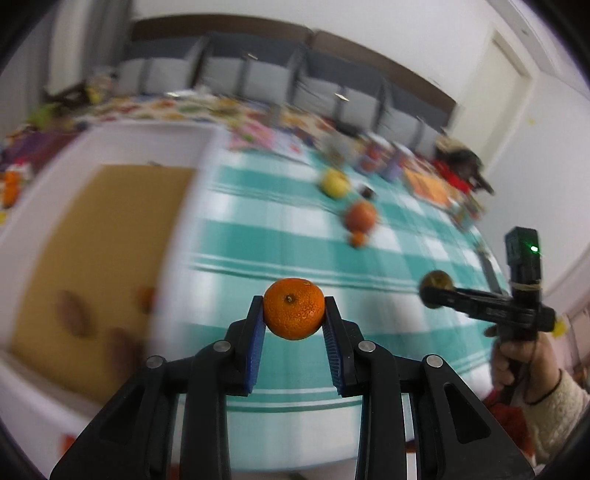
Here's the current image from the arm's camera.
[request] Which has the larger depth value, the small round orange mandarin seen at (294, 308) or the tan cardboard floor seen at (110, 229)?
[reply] The tan cardboard floor, it's more distant.
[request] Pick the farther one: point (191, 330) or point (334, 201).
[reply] point (334, 201)
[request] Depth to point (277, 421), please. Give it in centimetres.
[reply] It's about 19.5 cm away.
